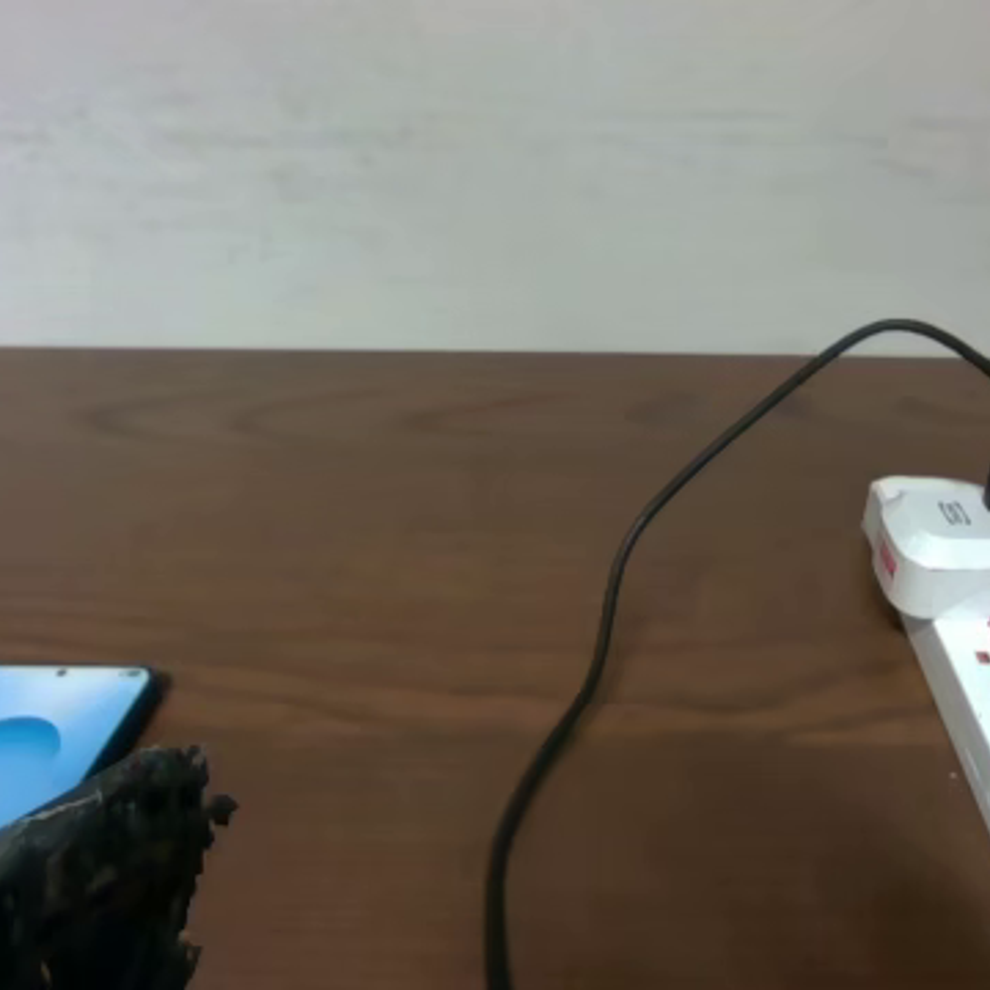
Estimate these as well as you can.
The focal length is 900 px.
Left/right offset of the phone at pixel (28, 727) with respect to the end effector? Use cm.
Left: 20.8 cm.
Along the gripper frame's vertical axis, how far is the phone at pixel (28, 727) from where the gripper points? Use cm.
Down: 13.4 cm.
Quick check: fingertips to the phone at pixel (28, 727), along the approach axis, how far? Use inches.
6.9 in.
